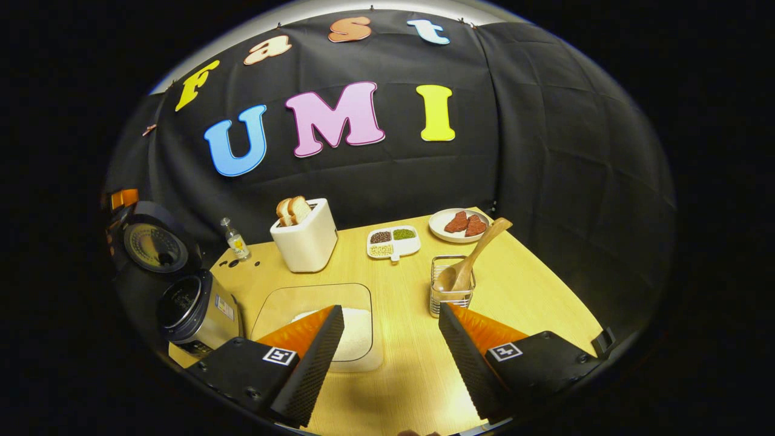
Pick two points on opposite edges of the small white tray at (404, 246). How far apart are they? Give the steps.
Real size ≈ 16.4 cm
Edge pixels: (365, 248), (419, 240)
Apparent size = √((419 - 365)² + (248 - 240)²) = 55 px
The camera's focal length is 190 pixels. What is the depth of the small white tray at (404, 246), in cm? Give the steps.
Depth = focal length · real size / apparent size = 190 · 16.4 / 55 = 56.7 cm
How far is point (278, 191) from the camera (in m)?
0.695
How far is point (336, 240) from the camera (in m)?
0.643
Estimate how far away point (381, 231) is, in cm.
65.8
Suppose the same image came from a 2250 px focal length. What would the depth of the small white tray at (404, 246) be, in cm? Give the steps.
Depth = focal length · real size / apparent size = 2250 · 16.4 / 55 = 670.9 cm
